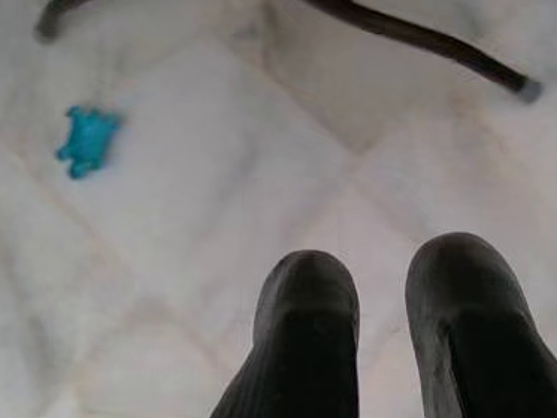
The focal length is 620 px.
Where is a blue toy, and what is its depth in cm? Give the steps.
Position in the image: (93, 129)
Endpoints: (78, 178), (95, 110)
Apparent size = √((95 - 78)² + (178 - 110)²) = 70 px
True size ≈ 9.1 cm
Distance = focal length × true size / apparent size = 620 × 9.1 / 70 = 80.6 cm
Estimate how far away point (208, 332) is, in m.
0.741
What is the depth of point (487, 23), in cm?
71.6
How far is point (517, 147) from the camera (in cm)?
68.6
